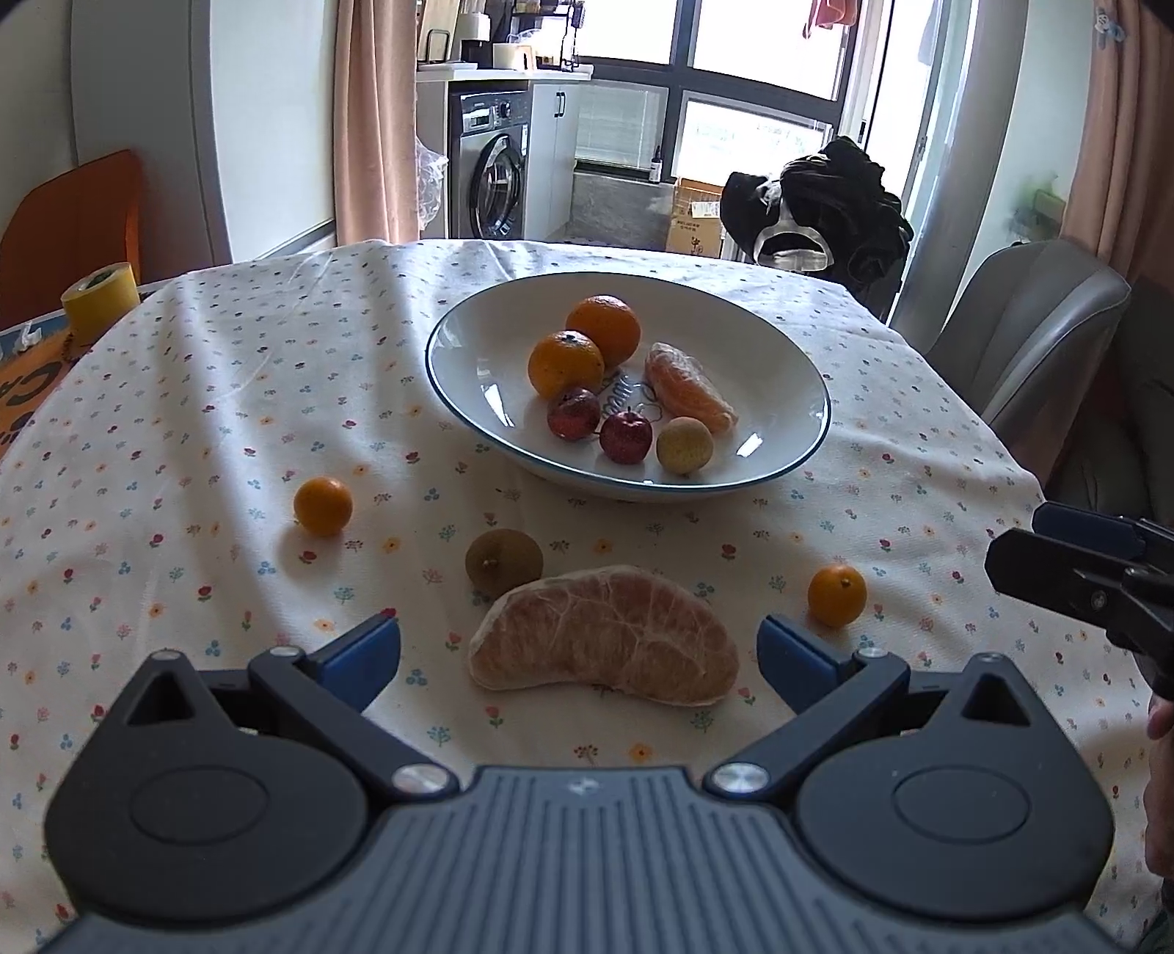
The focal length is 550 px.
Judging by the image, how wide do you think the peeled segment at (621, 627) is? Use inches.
1.6 inches
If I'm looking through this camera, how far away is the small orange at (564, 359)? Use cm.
26.7 centimetres
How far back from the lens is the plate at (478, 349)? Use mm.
291 millimetres
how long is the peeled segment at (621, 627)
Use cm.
8.5 centimetres
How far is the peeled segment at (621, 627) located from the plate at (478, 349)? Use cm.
18.0 centimetres
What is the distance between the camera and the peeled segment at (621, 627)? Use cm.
17.9 centimetres
